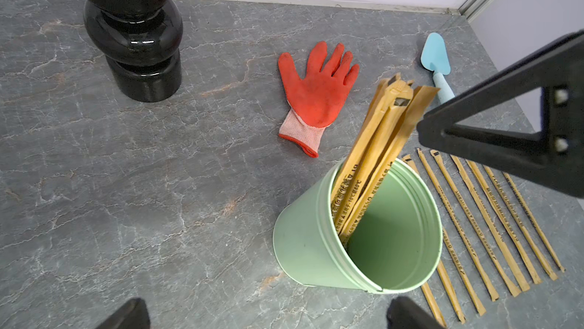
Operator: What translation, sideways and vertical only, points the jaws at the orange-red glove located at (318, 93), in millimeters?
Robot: right 92 millimetres, up 6 millimetres
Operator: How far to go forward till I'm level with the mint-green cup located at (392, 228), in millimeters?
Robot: ~139 millimetres
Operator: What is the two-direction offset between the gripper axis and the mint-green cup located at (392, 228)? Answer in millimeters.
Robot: right 131 millimetres, down 76 millimetres
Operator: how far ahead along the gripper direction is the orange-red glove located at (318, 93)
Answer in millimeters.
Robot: ~366 millimetres
